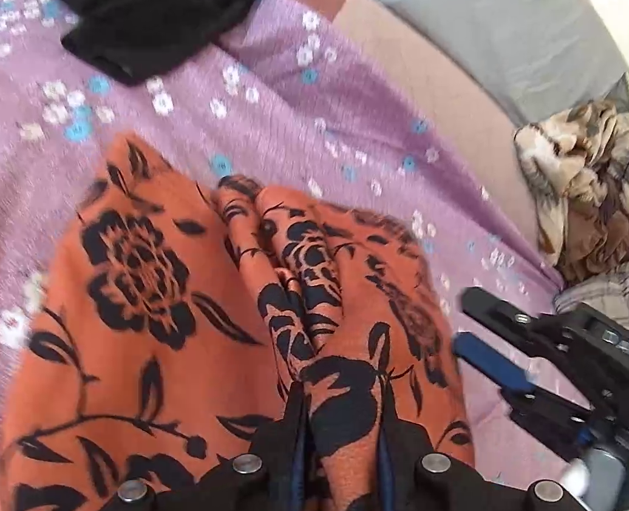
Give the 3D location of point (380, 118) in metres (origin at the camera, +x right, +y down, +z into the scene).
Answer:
(0.086, -0.187, 0.475)

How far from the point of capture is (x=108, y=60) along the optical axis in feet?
0.914

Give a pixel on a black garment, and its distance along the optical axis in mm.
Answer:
[153,1], 296 mm

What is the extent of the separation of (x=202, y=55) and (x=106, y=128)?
0.585ft

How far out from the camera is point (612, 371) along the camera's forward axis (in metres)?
0.104

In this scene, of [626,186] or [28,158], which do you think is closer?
[28,158]

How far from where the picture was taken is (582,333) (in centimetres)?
11.6

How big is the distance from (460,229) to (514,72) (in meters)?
0.337

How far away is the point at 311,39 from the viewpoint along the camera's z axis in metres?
0.411

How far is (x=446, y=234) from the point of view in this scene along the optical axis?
1.637 ft

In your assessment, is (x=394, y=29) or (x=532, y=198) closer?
(x=394, y=29)

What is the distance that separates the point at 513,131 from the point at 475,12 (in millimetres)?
226

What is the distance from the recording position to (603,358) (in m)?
0.107

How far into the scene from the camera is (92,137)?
23.2cm

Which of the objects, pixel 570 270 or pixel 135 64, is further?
pixel 570 270

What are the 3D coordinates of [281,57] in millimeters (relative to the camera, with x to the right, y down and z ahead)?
(-44, -251, 423)

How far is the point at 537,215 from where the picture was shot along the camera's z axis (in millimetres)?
604

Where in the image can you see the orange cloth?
[167,340]

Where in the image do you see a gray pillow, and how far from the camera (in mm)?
(493, 1), 479 mm

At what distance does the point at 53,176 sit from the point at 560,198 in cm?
72.9
